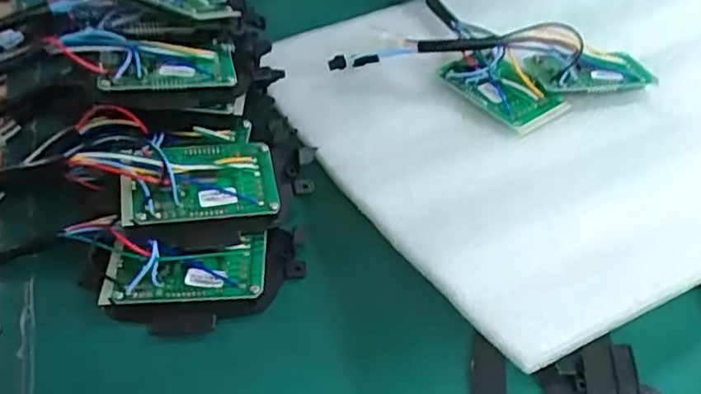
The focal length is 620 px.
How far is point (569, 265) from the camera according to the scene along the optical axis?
284 millimetres

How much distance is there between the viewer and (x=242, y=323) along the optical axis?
311 millimetres

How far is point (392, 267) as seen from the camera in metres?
0.320

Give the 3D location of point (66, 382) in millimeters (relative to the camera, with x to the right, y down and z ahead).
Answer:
(-139, 91, 306)

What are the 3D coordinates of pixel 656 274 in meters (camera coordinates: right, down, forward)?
(0.137, 0.035, 0.279)

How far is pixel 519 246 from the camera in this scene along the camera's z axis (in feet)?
0.970

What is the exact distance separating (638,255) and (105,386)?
261mm

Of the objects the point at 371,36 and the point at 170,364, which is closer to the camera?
the point at 170,364

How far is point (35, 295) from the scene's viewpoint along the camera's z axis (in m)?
0.329

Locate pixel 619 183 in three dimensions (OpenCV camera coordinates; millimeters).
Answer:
(148, -7, 344)

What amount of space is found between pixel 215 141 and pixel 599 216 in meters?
0.214

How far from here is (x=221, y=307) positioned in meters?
0.315

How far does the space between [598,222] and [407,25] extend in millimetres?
217

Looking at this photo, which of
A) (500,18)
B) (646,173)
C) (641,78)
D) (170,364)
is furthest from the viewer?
(500,18)

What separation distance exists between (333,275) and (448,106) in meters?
0.143

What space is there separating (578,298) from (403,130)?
16.5 cm

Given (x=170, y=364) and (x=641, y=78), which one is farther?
(x=641, y=78)

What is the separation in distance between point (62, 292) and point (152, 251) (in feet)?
0.179

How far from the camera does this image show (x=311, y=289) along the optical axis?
0.321 meters

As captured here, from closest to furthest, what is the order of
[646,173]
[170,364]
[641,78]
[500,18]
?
[170,364], [646,173], [641,78], [500,18]

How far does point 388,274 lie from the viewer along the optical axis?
12.51 inches

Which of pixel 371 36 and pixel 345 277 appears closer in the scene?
pixel 345 277

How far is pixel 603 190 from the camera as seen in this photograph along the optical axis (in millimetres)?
337
